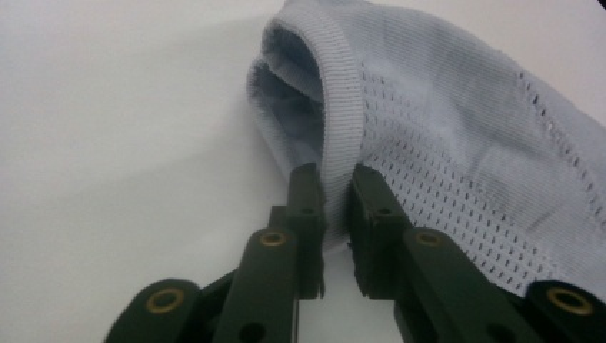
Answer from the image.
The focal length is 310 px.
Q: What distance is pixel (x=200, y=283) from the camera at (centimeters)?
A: about 11.7 centimeters
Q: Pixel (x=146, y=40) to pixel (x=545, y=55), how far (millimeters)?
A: about 322 millimeters
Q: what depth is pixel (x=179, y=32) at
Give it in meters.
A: about 0.151 meters
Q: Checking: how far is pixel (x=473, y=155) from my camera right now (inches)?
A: about 5.6 inches
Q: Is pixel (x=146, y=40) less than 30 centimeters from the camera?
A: yep
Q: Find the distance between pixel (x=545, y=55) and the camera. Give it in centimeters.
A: about 27.6 centimeters
